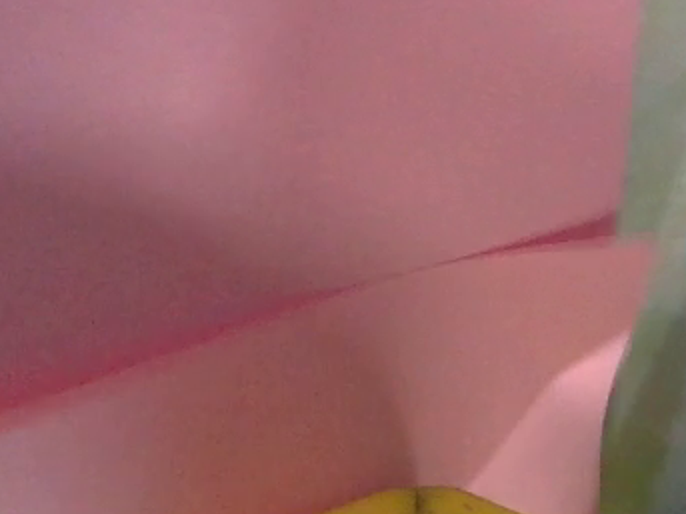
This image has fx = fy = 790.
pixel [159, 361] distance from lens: 7.2 centimeters
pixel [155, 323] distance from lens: 7.1 centimeters
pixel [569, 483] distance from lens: 11.3 centimeters
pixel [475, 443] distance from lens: 9.9 centimeters
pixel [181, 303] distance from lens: 7.2 centimeters
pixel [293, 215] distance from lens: 7.7 centimeters
